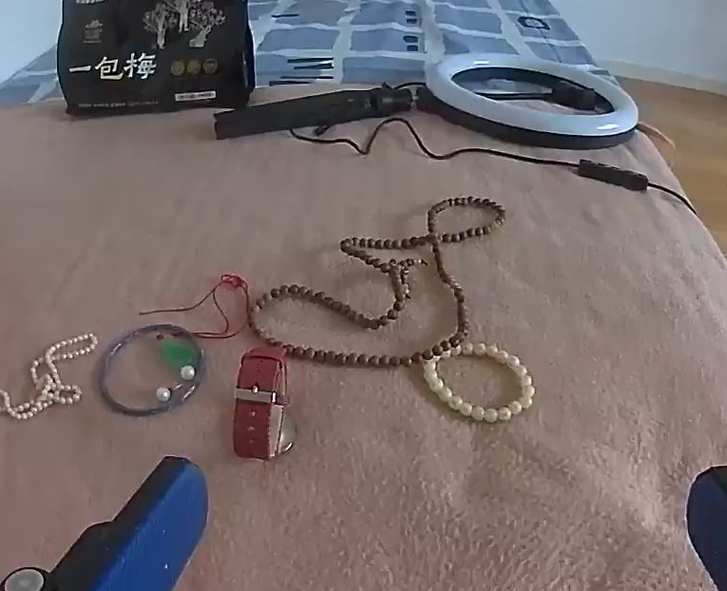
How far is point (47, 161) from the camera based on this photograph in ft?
1.826

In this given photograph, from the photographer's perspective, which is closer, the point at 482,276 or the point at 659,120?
the point at 482,276

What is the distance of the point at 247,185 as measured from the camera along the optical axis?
0.508 m

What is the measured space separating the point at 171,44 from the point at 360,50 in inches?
12.71

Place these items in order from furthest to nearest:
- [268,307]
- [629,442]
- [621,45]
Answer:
[621,45]
[268,307]
[629,442]

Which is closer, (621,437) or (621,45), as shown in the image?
(621,437)

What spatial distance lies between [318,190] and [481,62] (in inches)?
13.89

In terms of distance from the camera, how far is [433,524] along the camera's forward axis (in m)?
0.270

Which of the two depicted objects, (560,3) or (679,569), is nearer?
(679,569)

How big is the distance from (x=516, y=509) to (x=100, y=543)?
235 mm

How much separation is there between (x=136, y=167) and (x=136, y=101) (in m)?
0.131

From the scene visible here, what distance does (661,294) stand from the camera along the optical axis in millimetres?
392

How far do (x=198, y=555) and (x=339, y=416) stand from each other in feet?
0.364

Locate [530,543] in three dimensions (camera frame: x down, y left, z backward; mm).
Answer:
(121, -79, -259)

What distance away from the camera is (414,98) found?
0.624 meters

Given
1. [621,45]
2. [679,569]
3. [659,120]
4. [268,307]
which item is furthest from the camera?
[621,45]

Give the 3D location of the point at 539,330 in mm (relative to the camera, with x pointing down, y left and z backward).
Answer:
(23, -114, -368)

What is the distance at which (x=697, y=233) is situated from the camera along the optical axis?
465 millimetres

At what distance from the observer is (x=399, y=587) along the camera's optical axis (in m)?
0.247

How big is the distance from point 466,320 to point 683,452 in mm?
159

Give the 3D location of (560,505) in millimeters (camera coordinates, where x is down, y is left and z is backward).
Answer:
(108, -98, -273)

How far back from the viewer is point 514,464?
297 mm

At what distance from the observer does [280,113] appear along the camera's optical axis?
0.577 m
